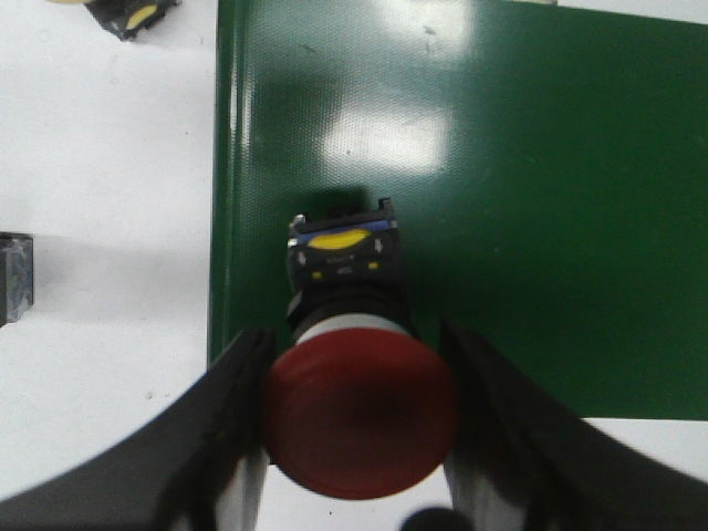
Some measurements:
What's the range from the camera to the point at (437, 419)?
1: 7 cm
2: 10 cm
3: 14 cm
2: 10 cm
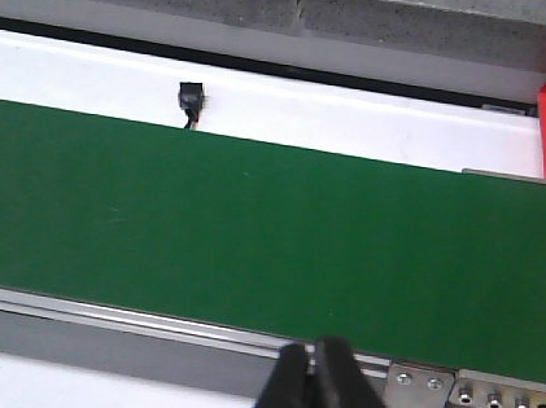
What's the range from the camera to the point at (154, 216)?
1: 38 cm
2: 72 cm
1: 38 cm
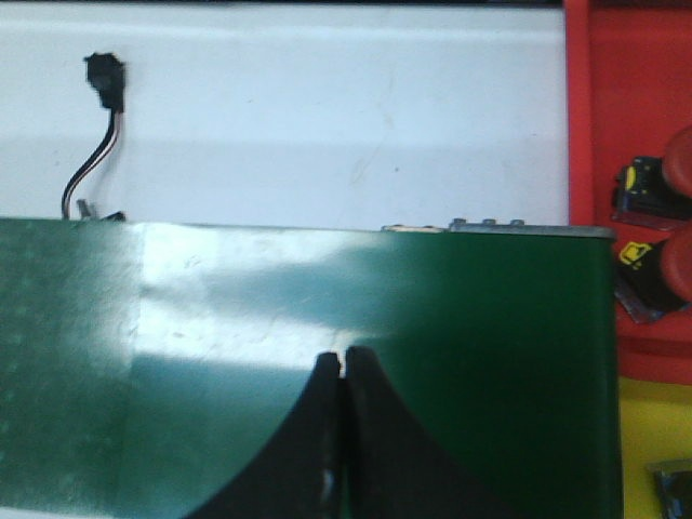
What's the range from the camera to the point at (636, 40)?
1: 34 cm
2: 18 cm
1: 34 cm
